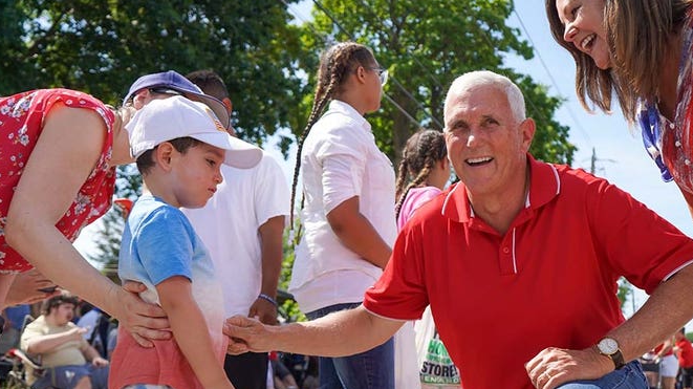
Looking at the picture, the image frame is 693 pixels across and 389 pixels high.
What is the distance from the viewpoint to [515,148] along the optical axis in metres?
3.40

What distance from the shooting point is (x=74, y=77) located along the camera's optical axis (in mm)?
22248

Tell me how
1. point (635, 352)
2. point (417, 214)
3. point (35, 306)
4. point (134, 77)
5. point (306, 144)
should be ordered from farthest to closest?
point (134, 77) → point (35, 306) → point (306, 144) → point (417, 214) → point (635, 352)

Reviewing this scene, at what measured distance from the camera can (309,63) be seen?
26.8m

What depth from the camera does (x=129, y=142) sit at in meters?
3.52

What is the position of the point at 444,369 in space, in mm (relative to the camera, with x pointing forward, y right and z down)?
(6025, 567, 1018)

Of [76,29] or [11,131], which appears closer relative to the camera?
[11,131]

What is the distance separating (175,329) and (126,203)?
2859 mm

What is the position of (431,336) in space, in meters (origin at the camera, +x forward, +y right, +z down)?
(6.26, 0.51, 0.85)

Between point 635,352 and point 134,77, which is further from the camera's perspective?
point 134,77

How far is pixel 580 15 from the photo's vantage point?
10.8ft

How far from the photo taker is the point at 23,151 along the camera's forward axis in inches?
133

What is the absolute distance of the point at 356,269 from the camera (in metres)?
4.84

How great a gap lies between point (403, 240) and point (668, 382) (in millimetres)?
18321

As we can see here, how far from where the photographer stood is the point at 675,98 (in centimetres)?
325

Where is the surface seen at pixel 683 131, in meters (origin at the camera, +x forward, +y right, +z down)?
(3.16, 1.03, -0.19)

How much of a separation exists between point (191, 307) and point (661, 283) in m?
1.42

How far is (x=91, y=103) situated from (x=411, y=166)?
3456mm

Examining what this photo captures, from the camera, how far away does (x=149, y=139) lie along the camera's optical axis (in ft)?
11.1

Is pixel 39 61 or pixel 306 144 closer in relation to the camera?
pixel 306 144

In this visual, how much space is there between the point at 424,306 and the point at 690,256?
96 centimetres

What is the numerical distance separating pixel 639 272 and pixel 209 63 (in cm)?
1917

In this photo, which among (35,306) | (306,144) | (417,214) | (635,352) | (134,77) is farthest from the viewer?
(134,77)
